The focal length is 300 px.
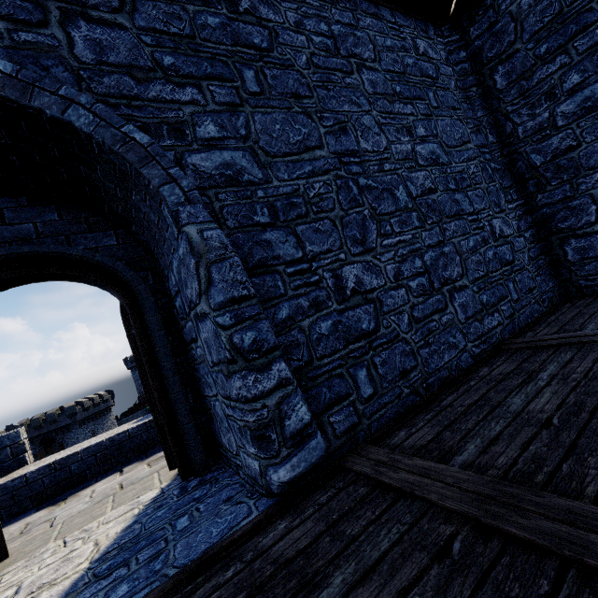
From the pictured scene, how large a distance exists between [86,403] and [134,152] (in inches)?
2477

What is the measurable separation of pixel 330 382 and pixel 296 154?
254 cm

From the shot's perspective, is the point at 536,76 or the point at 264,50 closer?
the point at 264,50

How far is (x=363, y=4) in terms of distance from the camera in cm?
483

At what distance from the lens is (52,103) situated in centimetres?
226

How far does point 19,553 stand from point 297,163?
5154mm

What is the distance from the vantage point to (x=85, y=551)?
2.72 metres

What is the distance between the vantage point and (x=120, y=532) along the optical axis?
286 cm

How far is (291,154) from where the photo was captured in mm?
3377

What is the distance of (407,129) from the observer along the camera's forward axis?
15.1ft

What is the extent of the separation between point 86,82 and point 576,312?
22.3 feet

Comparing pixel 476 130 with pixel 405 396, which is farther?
pixel 476 130

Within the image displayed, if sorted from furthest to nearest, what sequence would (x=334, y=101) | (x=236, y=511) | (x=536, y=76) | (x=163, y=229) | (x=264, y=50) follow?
(x=536, y=76) → (x=334, y=101) → (x=264, y=50) → (x=163, y=229) → (x=236, y=511)

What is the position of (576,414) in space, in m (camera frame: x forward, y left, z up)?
(2.23, -2.06, -0.86)

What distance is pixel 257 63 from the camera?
3459mm

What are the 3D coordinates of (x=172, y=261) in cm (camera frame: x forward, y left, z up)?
(303, 128, 38)

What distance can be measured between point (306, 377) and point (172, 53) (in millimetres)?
3433

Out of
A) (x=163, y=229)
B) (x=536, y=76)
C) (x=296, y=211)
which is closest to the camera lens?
(x=163, y=229)

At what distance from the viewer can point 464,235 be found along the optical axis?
4.64 meters

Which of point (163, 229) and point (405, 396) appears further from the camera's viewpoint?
point (405, 396)

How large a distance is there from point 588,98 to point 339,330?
19.6 feet

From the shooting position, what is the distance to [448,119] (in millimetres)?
5258

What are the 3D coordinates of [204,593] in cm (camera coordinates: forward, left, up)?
(181, 57, -178)
